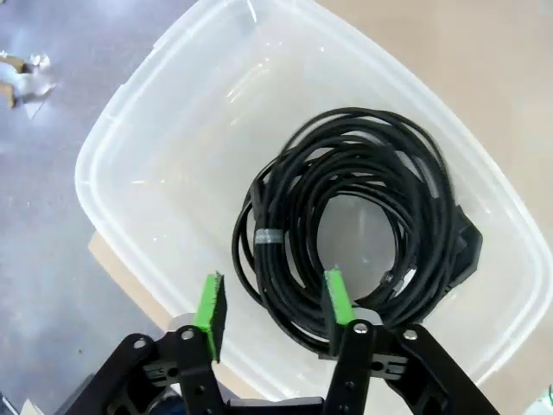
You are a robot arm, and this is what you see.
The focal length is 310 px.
* **depth at the bin at (155,94) (m):** 0.209
* **foreground pick, the spot at pixel (34,122) vs the spot at pixel (128,114):** spot at pixel (128,114)
* **distance camera to the spot at pixel (237,188) (m):** 0.290
* **depth offset the spot at pixel (43,358) relative to the spot at pixel (206,80) (m):** 1.258
* **range to the spot at pixel (191,212) (m):** 0.294
* **the spot at pixel (159,212) depth from viewpoint (m):** 0.275
* **real distance the bin at (155,94) to the spot at pixel (159,212) (m):** 0.111
* **Euclidean distance the spot at pixel (128,114) to the spot at pixel (34,122) (m):** 1.771
